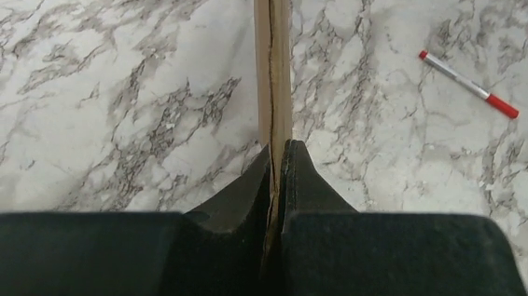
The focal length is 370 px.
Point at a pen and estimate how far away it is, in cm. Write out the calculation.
Position in the image: (466, 83)
Edges: (419, 53), (517, 116)
Size in pixels = √((517 − 419)² + (116 − 53)²) = 117 px
Real size ≈ 14.3 cm
Depth = focal length × real size ÷ size in pixels = 370 × 14.3 ÷ 117 = 45.2 cm
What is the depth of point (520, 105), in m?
0.467
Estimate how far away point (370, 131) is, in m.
0.414
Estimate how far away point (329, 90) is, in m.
0.427
